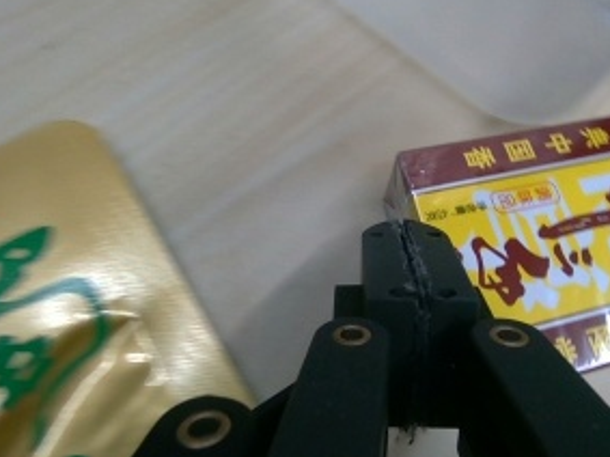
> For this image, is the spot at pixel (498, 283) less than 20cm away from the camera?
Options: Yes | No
Yes
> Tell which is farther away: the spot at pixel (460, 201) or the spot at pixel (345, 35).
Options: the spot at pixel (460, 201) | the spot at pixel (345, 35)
the spot at pixel (345, 35)
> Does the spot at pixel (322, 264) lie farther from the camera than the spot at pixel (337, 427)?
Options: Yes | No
Yes
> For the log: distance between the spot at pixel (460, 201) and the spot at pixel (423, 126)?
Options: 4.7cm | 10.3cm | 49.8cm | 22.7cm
4.7cm
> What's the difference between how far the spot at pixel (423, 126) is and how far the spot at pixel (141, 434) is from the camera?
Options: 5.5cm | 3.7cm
3.7cm
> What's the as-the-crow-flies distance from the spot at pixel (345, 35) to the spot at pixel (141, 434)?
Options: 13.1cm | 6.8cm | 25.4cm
13.1cm
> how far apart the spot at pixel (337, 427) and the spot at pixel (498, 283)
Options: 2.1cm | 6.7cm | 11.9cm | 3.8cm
6.7cm
